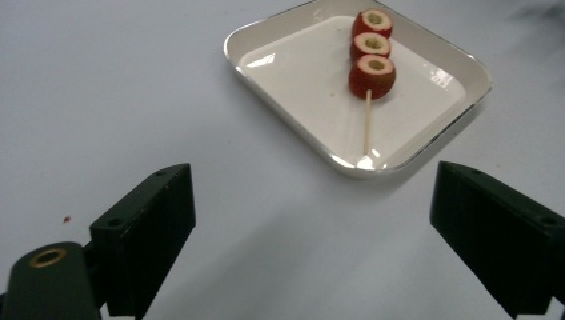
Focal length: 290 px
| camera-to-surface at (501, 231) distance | 7.0 cm |
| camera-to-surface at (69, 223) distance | 14.1 cm |
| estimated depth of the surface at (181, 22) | 24.3 cm |
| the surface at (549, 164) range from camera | 18.4 cm |
